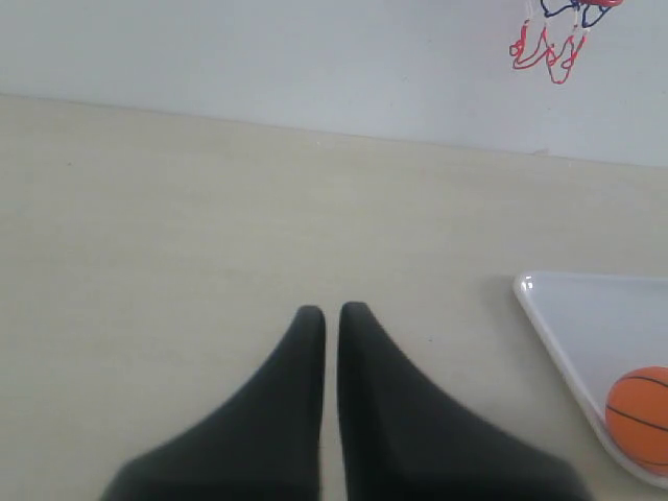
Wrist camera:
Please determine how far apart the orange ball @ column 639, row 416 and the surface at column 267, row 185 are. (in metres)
~0.383 m
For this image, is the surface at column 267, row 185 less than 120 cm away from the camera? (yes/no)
Yes.
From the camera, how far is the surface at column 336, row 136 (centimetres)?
The camera is 69.6 cm from the surface at column 336, row 136.
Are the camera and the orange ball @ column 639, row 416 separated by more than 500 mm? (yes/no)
No.
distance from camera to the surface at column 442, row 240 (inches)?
Its depth is about 19.8 in.
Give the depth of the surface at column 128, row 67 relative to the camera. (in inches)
Estimated at 25.2 in.
